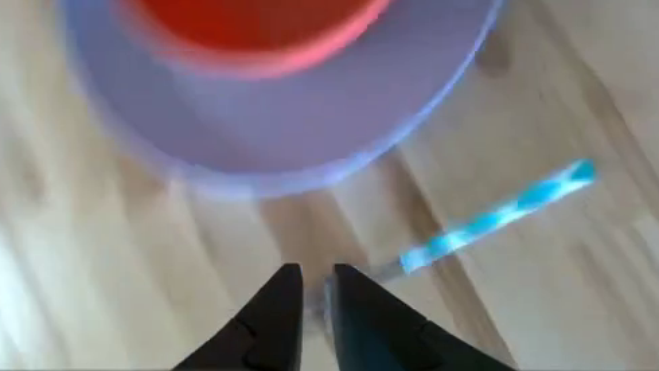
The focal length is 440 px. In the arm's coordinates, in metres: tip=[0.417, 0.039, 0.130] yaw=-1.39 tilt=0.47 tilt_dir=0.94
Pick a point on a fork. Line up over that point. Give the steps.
Fork: at (496, 218)
Going straight down, the gripper lands at: (387, 241)
Error right in the image ≈ 0.055 m
Error up in the image ≈ 0.012 m
Image right, in the arm's axes = (cos(yaw), sin(yaw)) = (cos(-1.39), sin(-1.39)) = (0.180, -0.984)
Image up, in the arm's axes = (-sin(yaw), cos(yaw)) = (0.984, 0.180)
Move = error right * image right + error up * image up = 0.055 * (0.180, -0.984) + 0.012 * (0.984, 0.180) = (0.022, -0.052) m
New position = tip + move = (0.417, 0.039) + (0.022, -0.052) = (0.439, -0.013) m
Distance to move = sqrt(0.022^2 + (-0.052)^2) = 0.056 m
Lined up to begin with (within 0.02 m)? 0.056 >= 0.02, so no
